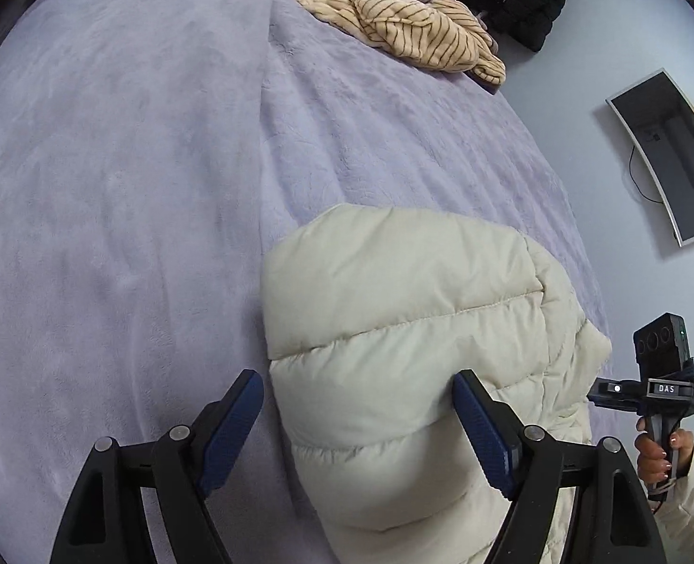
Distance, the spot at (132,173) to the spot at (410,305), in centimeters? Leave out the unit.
20.5
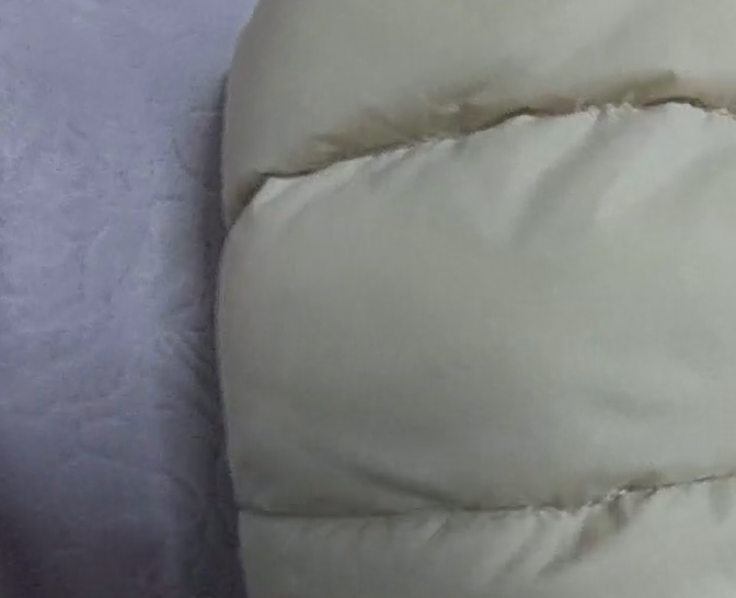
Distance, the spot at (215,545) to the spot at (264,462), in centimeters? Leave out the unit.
4.8
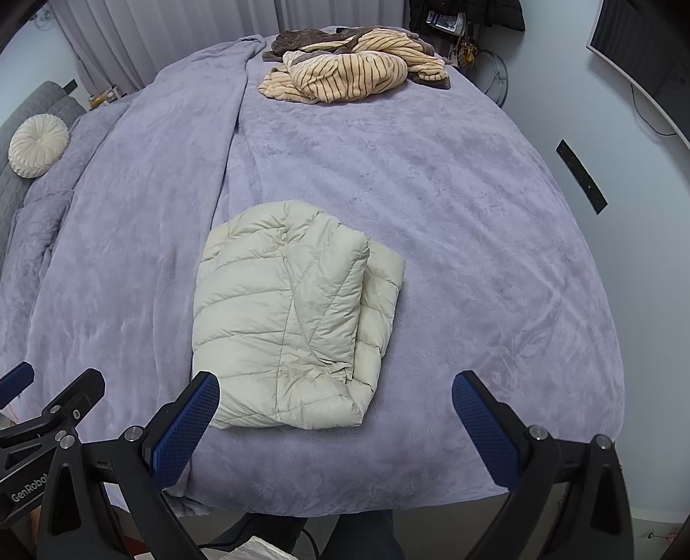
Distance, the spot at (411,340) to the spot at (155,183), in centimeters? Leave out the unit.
62.5
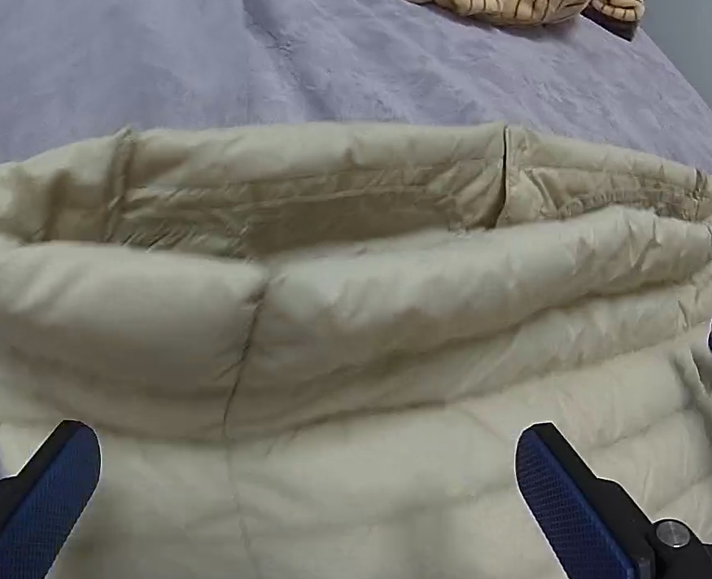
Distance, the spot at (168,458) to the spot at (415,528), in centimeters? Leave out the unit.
8.2
